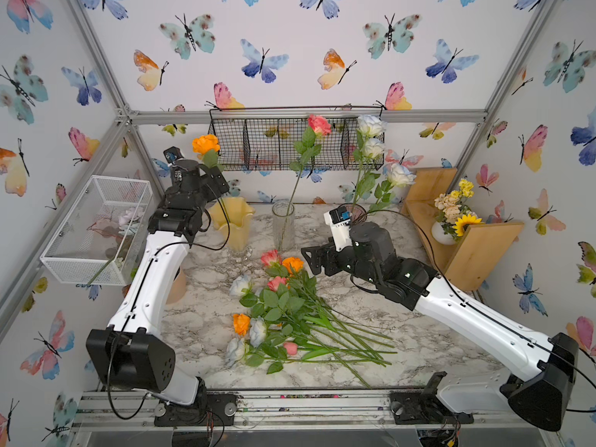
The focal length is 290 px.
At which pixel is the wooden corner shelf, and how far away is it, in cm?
(454, 263), 85.9 cm
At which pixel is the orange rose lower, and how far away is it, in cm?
(241, 322), 86.0 cm
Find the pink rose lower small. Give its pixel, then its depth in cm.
(292, 348), 83.3 cm
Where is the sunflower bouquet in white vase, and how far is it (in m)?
(449, 209), 0.885 m
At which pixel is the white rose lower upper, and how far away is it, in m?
(258, 330), 0.835 m
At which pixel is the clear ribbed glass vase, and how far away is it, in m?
(283, 212), 0.982 m
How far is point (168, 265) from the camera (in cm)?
48.6
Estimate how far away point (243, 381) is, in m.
0.806
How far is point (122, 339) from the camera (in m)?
0.413
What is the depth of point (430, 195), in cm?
111.8
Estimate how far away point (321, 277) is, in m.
1.006
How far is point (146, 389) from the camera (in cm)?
42.9
